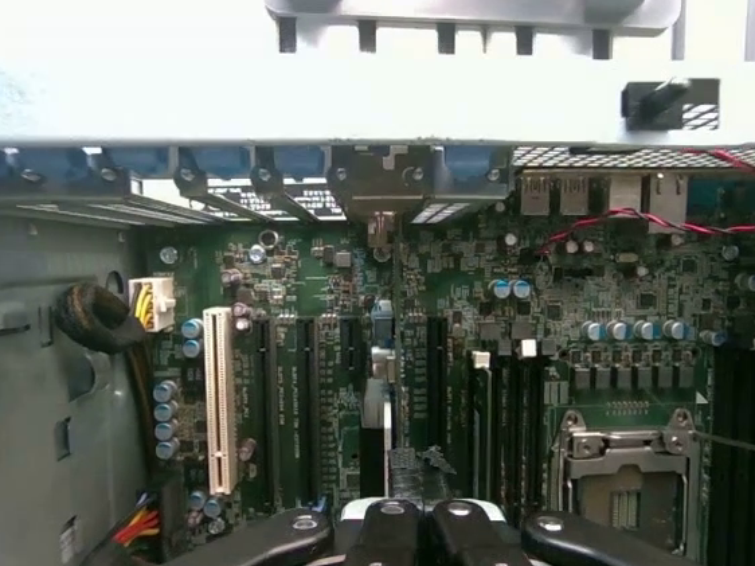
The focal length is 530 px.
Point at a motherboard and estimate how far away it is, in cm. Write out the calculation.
Position in the image: (531, 339)
Endpoints: (155, 367), (711, 367)
Apparent size = 711 − 155 = 556 px
Actual size ≈ 27.2 cm
Distance = focal length × actual size ÷ apparent size = 530 × 27.2 ÷ 556 = 25.9 cm
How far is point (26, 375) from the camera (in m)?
0.173
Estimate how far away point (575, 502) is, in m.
0.262
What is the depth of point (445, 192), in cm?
14.2
